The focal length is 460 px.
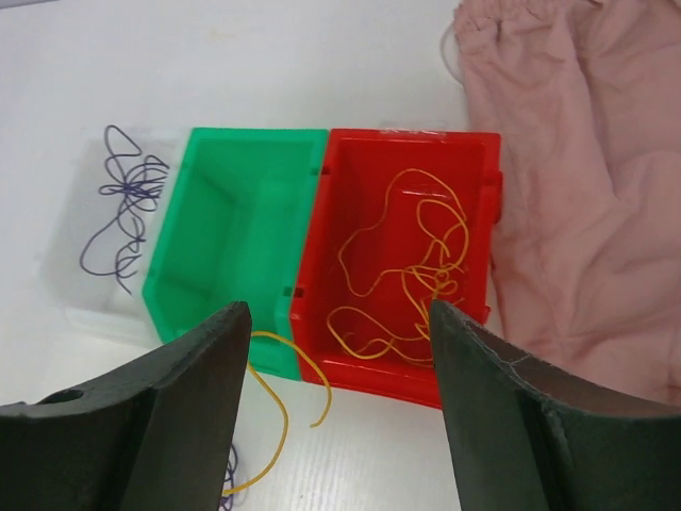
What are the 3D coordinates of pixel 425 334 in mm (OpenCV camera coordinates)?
(62, 58, 337)

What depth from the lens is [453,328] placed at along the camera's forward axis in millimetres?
117

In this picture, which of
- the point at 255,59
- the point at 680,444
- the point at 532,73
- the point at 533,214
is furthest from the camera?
the point at 255,59

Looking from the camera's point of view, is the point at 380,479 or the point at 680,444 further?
the point at 380,479

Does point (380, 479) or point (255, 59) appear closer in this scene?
point (380, 479)

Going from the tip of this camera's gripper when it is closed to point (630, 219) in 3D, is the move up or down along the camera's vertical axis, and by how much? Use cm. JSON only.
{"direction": "up", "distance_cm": 4.1}

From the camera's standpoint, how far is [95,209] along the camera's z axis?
437 mm

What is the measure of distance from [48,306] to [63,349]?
0.165ft

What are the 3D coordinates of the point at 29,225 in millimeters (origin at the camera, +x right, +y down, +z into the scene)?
(-348, -34, 511)

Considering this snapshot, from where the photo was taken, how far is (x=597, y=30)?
347 millimetres

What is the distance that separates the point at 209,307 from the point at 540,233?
0.279m

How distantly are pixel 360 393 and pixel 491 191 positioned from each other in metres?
0.178

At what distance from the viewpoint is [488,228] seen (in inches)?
11.12

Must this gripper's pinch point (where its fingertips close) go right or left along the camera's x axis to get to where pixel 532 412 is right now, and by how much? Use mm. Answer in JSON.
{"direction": "right", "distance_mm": 30}

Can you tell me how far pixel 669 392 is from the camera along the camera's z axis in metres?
0.265

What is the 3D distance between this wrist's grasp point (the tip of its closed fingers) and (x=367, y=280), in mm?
221

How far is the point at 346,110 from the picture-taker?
434mm

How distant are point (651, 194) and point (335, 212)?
0.216m

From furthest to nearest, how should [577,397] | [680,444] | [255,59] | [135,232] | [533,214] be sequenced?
1. [255,59]
2. [135,232]
3. [533,214]
4. [577,397]
5. [680,444]

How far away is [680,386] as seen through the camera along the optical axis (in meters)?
0.256

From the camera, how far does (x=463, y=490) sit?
0.109 metres

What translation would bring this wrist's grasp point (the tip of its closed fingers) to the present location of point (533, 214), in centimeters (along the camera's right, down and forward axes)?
(13.5, -4.6, 16.7)

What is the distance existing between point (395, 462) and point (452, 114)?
0.943ft

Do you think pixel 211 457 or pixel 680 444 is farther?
pixel 211 457

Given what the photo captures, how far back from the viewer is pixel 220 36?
513mm

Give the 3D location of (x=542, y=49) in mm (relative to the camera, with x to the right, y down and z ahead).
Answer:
(149, -152, 337)

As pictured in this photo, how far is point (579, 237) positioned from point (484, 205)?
0.068m
